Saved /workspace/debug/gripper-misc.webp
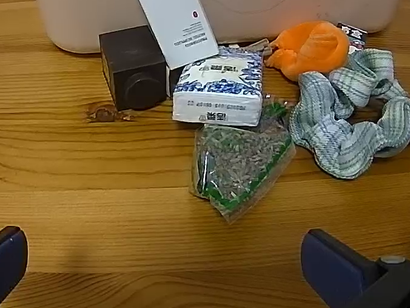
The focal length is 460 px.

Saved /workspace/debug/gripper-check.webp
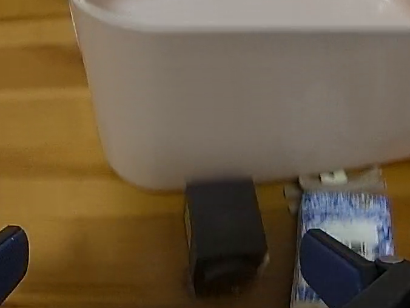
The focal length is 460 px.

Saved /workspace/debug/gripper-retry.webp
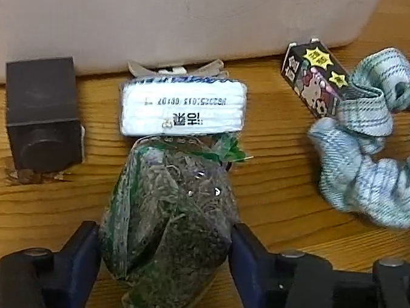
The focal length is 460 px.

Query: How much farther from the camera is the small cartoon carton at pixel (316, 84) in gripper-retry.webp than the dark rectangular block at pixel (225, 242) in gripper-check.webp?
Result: 4.9 centimeters
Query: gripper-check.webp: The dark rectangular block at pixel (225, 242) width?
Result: 3.4 centimeters
